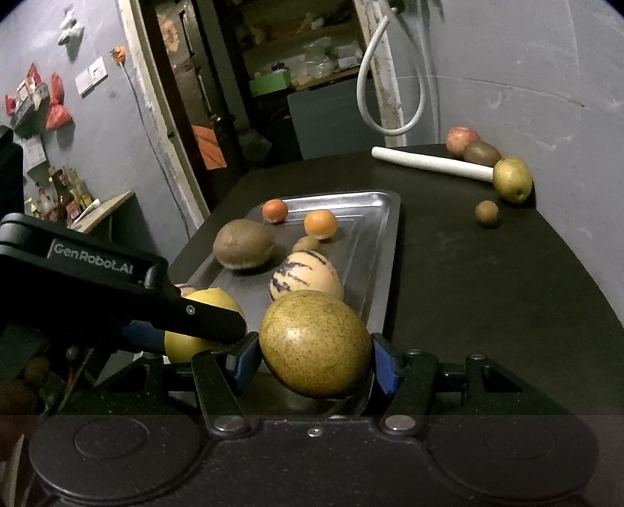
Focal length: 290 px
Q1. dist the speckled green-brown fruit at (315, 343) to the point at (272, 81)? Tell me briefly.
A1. Looks like 203.3 cm.

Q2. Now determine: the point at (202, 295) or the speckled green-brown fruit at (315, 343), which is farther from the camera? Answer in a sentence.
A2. The point at (202, 295) is the more distant one.

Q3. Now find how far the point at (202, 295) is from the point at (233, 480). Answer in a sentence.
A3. It comes to 14.3 cm.

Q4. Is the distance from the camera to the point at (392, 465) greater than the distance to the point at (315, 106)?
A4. no

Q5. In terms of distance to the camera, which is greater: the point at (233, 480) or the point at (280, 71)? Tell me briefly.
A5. The point at (280, 71), I'd say.

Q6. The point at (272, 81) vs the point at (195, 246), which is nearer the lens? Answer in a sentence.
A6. The point at (195, 246) is in front.

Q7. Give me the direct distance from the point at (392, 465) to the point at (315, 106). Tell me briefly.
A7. Approximately 122.5 cm.

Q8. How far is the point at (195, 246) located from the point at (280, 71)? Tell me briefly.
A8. Best guess: 178.9 cm.

